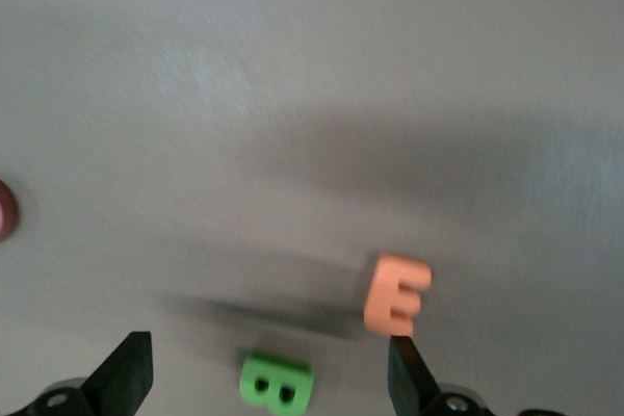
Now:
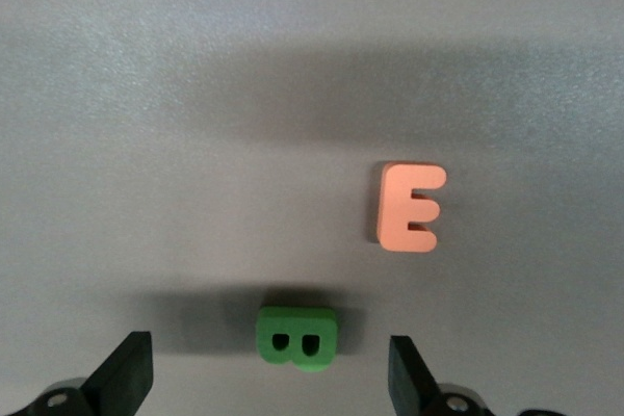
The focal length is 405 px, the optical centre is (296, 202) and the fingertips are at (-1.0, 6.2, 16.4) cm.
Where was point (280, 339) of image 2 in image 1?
[261, 383]
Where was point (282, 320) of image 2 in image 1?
[266, 366]
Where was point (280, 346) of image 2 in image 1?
[260, 389]
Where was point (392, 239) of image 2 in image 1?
[374, 319]
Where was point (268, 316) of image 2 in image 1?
[256, 360]
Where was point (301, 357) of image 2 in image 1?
[276, 404]
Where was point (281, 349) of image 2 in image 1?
[260, 393]
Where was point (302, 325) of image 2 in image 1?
[282, 374]
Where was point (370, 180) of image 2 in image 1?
[366, 263]
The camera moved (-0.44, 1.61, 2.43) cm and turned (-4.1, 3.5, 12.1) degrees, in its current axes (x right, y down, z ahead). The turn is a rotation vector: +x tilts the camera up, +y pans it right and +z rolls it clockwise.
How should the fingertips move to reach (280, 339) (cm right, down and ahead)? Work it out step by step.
Same point in image 1: (261, 383)
Lens distortion: small
With the camera's turn undone = (261, 383) rotated by (4.1, -3.5, -12.1) degrees = (272, 356)
Shift in y = 356 − 339 = 17 px
Pixels from centre = 356 − 202 = 154 px
Depth = (focal length × move down − pixels from centre × move ahead) ÷ shift = (405 × 1.61 − 154 × 2.43) ÷ 17 = (652.05 − 374.22) ÷ 17 = 277.83 ÷ 17 = 16.3 cm
Right of the camera = (x − centre x) × depth ÷ focal length = (280 − 296) × 16.3 ÷ 405 = -0.6 cm
Down from the camera = (y − centre y) × depth ÷ focal length = (339 − 202) × 16.3 ÷ 405 = 5.5 cm
Offset = (right, down, depth) − fingertips = (-0.6, 5.5, 16.3) − (-1.0, 6.2, 16.4) = (0.4, -0.7, -0.1) cm
Between the fingers? yes
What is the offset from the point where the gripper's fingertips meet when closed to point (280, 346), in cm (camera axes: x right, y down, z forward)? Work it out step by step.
Same point in image 1: (260, 389)
Lens distortion: small
With the camera's turn undone = (260, 389) rotated by (4.1, -3.5, -12.1) degrees = (273, 362)
Shift in y = 362 − 346 = 16 px
Pixels from centre = 362 − 202 = 160 px
Depth = (focal length × move down − pixels from centre × move ahead) ÷ shift = (405 × 1.61 − 160 × 2.43) ÷ 16 = (652.05 − 388.8) ÷ 16 = 263.25 ÷ 16 = 16.5 cm
Right of the camera = (x − centre x) × depth ÷ focal length = (280 − 296) × 16.5 ÷ 405 = -0.7 cm
Down from the camera = (y − centre y) × depth ÷ focal length = (346 − 202) × 16.5 ÷ 405 = 5.9 cm
Offset = (right, down, depth) − fingertips = (-0.7, 5.9, 16.5) − (-1.0, 6.2, 16.4) = (0.3, -0.3, 0.1) cm
Between the fingers? yes
